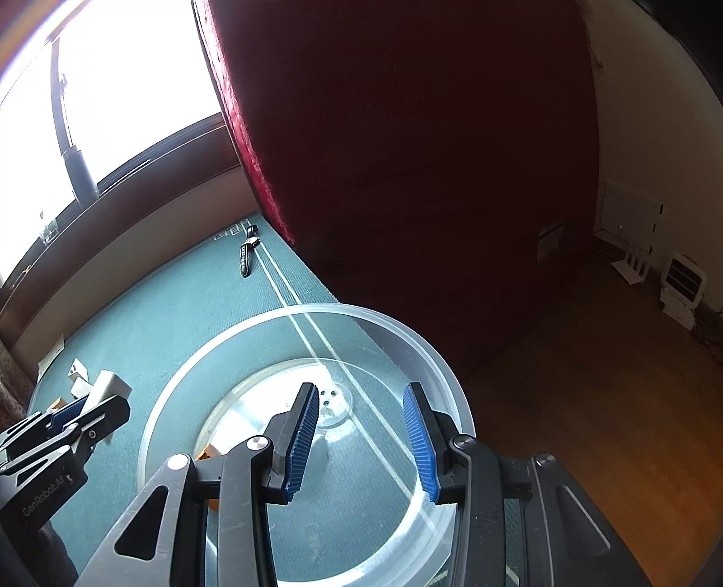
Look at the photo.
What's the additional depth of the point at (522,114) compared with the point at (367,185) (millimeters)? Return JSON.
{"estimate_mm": 96}
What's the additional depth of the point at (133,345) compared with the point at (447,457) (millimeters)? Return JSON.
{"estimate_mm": 229}
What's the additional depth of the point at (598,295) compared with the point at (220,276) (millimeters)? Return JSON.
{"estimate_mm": 636}
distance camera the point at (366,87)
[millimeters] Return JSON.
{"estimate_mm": 342}
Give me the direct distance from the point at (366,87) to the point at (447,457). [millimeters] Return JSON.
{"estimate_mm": 498}
